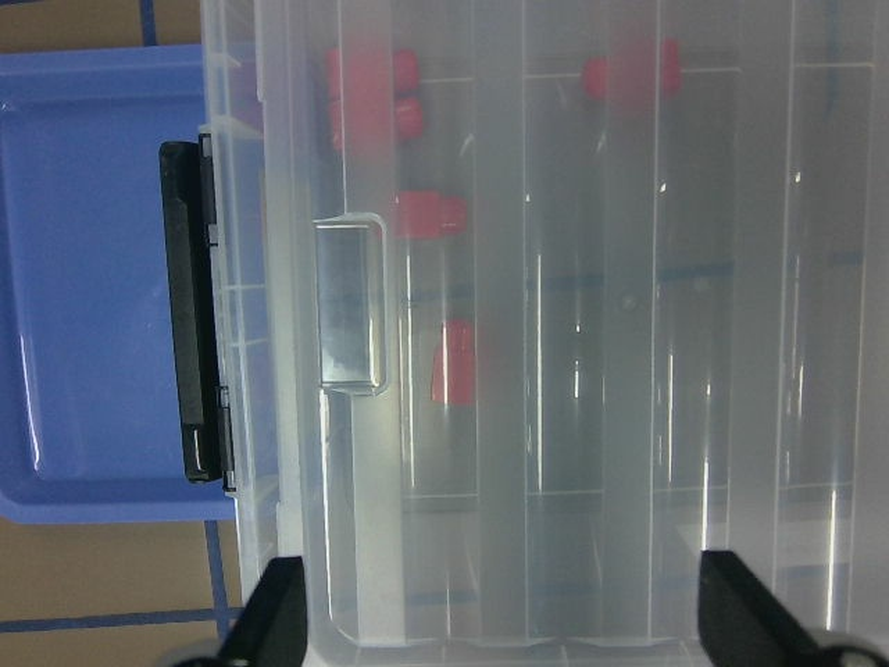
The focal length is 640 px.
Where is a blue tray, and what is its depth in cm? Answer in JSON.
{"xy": [82, 278], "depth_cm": 47.6}
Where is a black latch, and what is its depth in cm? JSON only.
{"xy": [193, 311], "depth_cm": 32.6}
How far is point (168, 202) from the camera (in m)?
0.323
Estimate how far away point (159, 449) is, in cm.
48.8
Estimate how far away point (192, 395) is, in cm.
33.2
